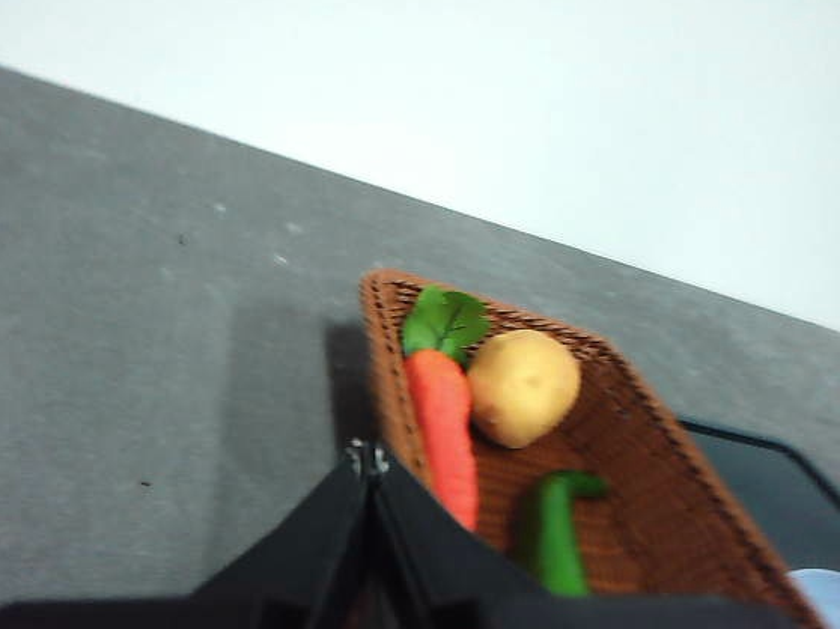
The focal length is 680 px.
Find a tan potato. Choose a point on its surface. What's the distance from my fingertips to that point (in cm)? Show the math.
Where the fingertips would meet: pixel (369, 466), depth ≈ 13.3 cm
Tan potato: pixel (523, 387), depth ≈ 37.3 cm
Ahead = object depth - fingertip depth = 37.3 - 13.3 = 24.0 cm
Right of the fingertips ≈ 8.4 cm
Down from the fingertips ≈ 0.5 cm
Total distance = √(ahead² + right² + down²) = √(24.0² + 8.4² + 0.5²) = 25.4 cm
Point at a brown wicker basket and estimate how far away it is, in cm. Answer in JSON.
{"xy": [660, 477], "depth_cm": 38.2}
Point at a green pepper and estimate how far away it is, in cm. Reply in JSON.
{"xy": [554, 533], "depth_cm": 30.9}
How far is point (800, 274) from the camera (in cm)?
100.2
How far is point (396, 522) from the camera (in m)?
0.097
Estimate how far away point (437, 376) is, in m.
0.369
